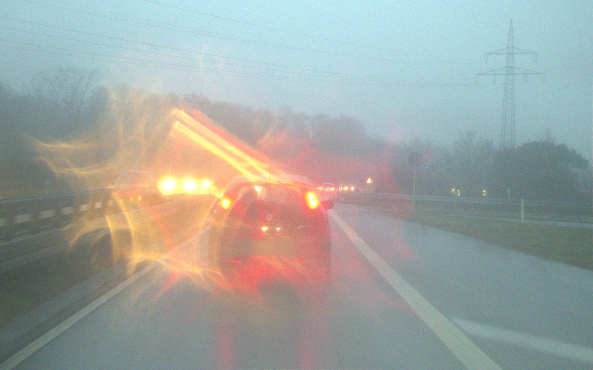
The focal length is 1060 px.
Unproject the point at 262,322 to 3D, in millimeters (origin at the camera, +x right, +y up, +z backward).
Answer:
(-382, -1699, -12812)

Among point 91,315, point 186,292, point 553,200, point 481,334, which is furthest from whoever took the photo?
point 553,200

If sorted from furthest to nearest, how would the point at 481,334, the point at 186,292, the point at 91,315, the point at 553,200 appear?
1. the point at 553,200
2. the point at 186,292
3. the point at 91,315
4. the point at 481,334

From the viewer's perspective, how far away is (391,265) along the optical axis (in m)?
17.4

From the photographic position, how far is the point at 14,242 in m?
12.7

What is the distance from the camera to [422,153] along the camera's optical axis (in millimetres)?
62679

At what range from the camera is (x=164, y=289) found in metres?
12.3

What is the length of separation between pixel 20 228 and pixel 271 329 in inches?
129

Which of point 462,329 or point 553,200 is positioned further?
point 553,200

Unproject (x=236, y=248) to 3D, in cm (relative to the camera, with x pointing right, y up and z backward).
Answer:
(-71, -82, -1295)

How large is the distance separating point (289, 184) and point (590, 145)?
679 cm

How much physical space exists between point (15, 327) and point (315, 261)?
4406mm

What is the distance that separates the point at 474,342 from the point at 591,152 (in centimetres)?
907

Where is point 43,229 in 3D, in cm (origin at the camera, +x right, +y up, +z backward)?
(-336, -64, -1417)

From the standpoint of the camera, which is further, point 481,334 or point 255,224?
point 255,224

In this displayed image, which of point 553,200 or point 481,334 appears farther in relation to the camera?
point 553,200

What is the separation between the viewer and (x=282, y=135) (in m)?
13.1

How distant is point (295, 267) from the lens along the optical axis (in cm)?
1290

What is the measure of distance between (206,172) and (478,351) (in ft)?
16.5

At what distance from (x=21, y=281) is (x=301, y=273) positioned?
131 inches

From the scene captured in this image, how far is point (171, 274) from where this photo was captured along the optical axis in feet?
41.9

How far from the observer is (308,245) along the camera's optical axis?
42.3ft

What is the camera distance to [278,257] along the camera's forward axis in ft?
42.2
